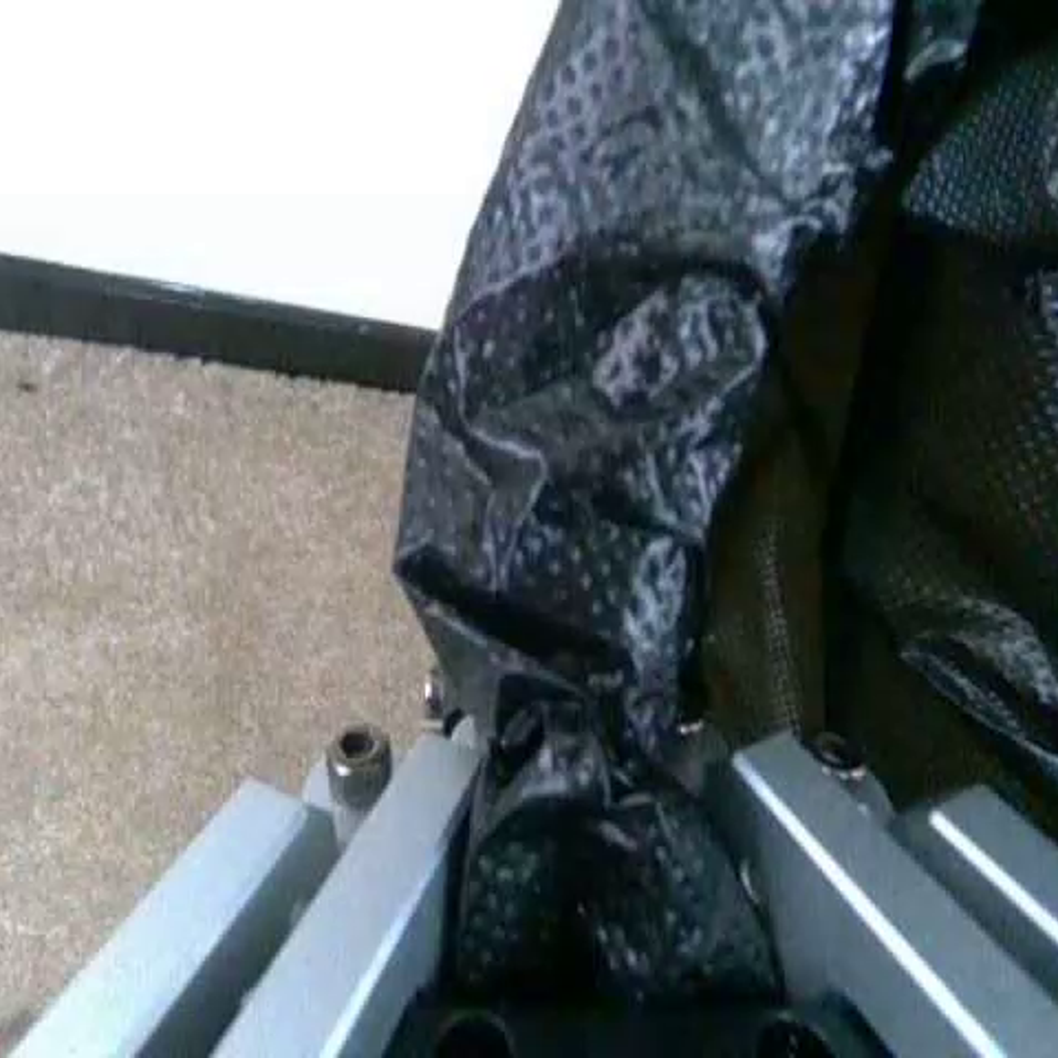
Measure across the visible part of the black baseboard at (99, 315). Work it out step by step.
Real size ≈ 4.1 cm
Edges: (96, 339), (107, 274)
Apparent size = √((107 - 96)² + (339 - 274)²) = 66 px
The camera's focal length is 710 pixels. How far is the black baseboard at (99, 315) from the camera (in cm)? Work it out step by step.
Distance from the camera = focal length × real size / apparent size = 710 × 4.1 / 66 = 44.1 cm
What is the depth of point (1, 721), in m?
0.389
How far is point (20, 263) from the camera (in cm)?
42.6
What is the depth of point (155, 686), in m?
0.424
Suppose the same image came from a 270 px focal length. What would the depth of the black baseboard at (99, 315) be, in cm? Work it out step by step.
Distance from the camera = focal length × real size / apparent size = 270 × 4.1 / 66 = 16.8 cm
